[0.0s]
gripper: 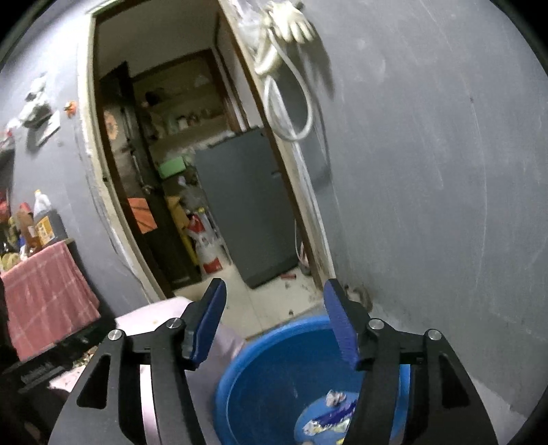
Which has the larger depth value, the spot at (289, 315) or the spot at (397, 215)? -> The spot at (289, 315).
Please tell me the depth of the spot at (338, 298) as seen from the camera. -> 9.8 centimeters.
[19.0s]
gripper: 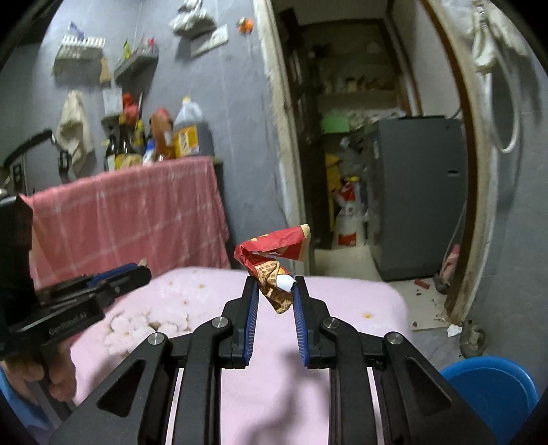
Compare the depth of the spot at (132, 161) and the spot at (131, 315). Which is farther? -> The spot at (132, 161).
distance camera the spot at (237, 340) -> 6.7 centimeters.
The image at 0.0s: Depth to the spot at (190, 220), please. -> 163.0 centimeters.
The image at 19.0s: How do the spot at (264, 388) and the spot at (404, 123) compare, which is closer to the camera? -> The spot at (264, 388).
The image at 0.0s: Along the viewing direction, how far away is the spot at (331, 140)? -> 68.0 centimeters.
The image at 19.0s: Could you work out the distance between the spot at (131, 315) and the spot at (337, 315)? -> 31.5 centimeters.
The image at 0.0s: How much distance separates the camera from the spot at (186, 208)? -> 164.5 centimeters.
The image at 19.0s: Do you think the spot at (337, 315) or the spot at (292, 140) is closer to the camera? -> The spot at (337, 315).
